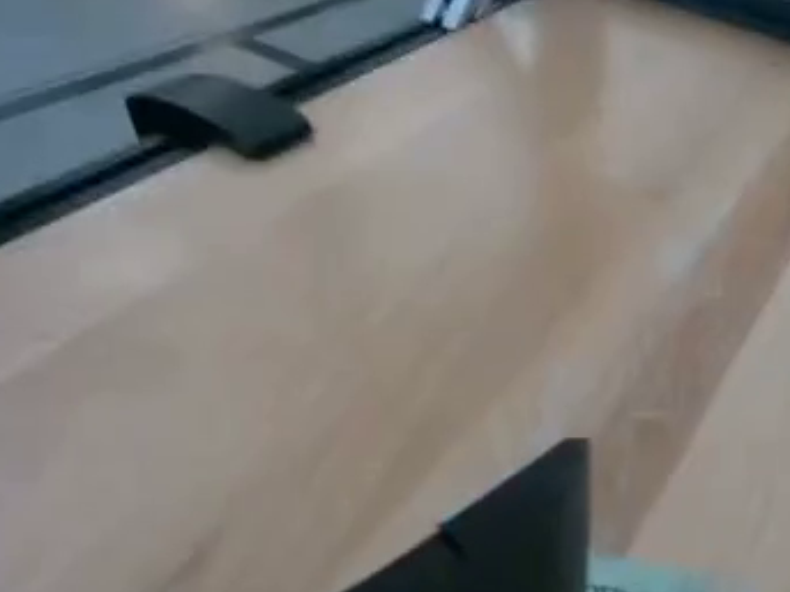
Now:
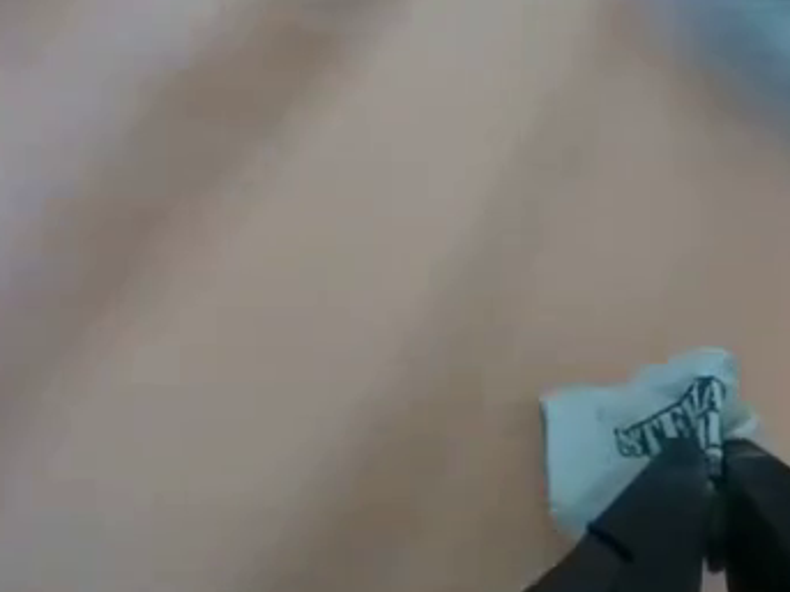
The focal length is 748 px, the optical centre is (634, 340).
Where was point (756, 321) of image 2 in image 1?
out of view
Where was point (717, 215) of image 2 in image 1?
out of view
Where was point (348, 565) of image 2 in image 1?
out of view
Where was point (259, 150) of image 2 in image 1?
[618, 514]
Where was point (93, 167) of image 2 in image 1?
hidden
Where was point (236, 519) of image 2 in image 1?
out of view
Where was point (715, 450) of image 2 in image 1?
on the gripper
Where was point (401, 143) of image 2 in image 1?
[727, 502]
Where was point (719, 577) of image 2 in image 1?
on the gripper
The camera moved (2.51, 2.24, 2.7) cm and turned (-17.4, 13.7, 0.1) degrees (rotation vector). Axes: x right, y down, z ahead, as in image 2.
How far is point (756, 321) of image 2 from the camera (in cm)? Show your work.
In image 1: out of view, so can't triangulate
Depth ≈ 15.2 cm
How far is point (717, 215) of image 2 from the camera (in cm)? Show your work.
In image 1: out of view, so can't triangulate
Depth ≈ 16.4 cm
